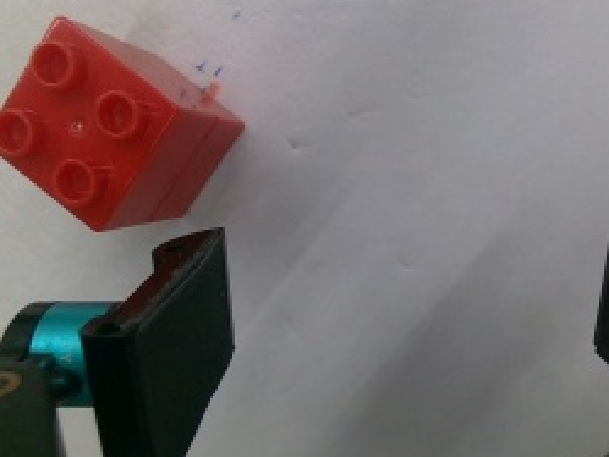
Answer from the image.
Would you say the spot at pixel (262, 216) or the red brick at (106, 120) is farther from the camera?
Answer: The spot at pixel (262, 216).
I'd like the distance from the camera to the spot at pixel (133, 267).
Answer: Maybe 6.0 inches.
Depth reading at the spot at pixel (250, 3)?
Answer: Estimated at 5.4 inches.
